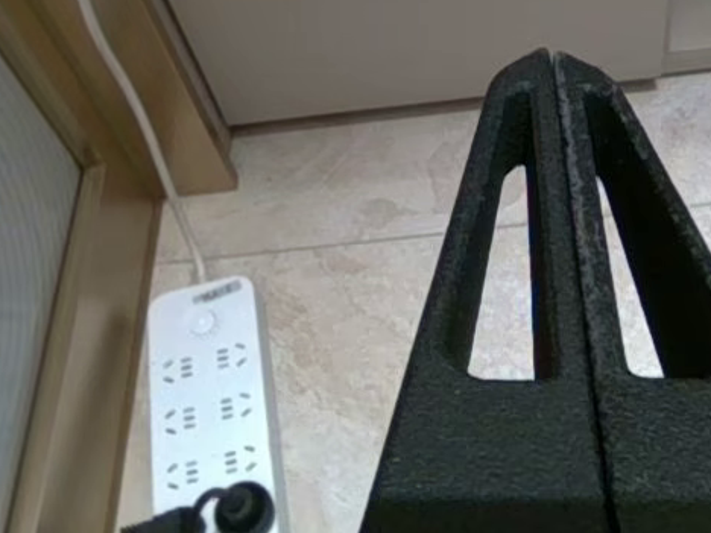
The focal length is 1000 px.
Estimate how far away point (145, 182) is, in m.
0.884
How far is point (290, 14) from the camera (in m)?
0.821
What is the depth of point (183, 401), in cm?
76.3
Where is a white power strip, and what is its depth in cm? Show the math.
Location: (213, 412)
Opposite edges: (150, 445), (275, 430)
Size in pixels = √((275 - 150)² + (445 - 430)²) = 126 px
Real size ≈ 9.6 cm
Distance = focal length · real size / size in pixels = 1000 · 9.6 / 126 = 76.2 cm
